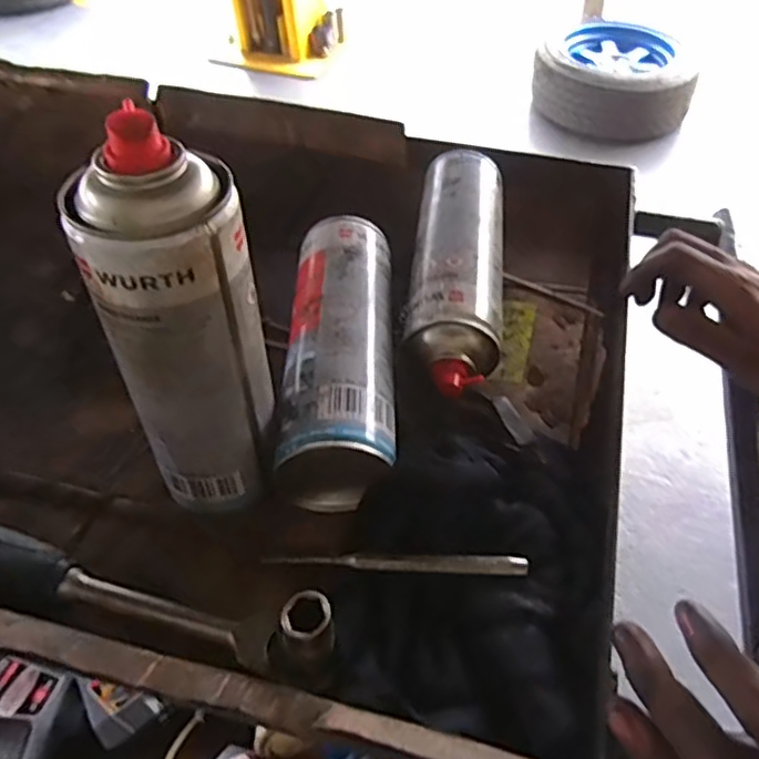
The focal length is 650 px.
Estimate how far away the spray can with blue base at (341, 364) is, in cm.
41.4
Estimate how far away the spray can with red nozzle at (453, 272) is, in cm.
48.1
